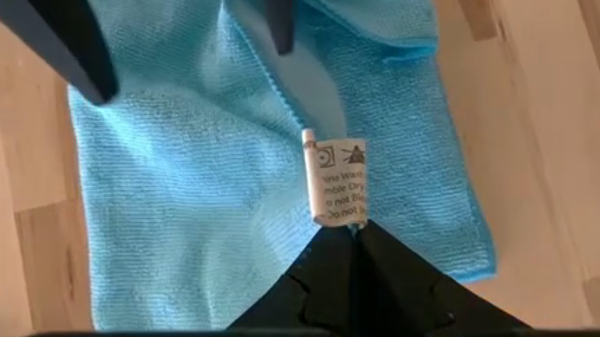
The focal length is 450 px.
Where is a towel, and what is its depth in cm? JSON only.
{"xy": [203, 228], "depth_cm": 20.9}
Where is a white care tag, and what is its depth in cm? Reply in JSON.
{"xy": [334, 157], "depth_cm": 9.7}
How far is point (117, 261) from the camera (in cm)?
20.7
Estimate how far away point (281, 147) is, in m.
0.202
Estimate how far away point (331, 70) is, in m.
0.212
